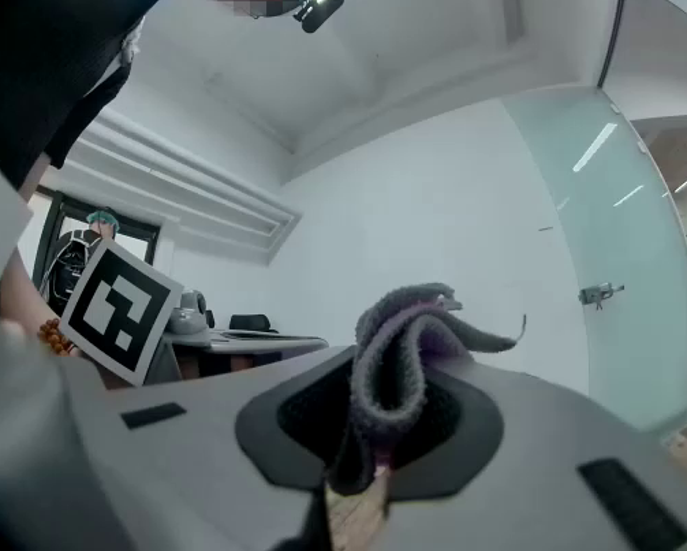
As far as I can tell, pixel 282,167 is 2.27 meters from the camera.
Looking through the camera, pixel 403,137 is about 1.40 meters away.
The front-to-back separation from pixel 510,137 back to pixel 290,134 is 1.41 meters.
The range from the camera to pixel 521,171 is 0.89 meters.
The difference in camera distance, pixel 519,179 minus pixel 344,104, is -1.05 meters.
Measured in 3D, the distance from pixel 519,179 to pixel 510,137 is 0.34 meters.
